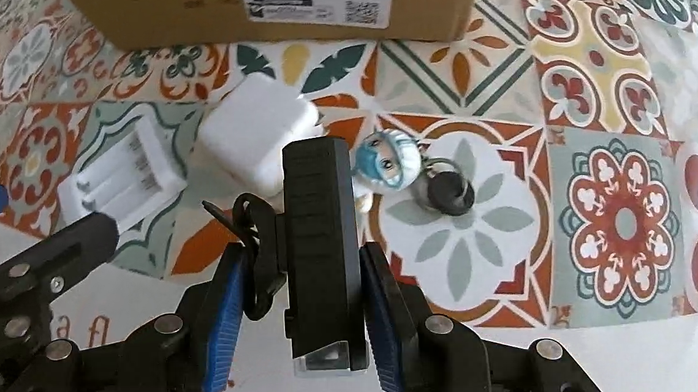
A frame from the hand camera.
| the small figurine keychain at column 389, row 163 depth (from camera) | 148 millimetres |
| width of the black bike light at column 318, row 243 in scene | 20 millimetres |
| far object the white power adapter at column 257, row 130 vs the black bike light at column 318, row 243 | The white power adapter |
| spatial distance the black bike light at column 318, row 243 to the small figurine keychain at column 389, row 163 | 58 millimetres |
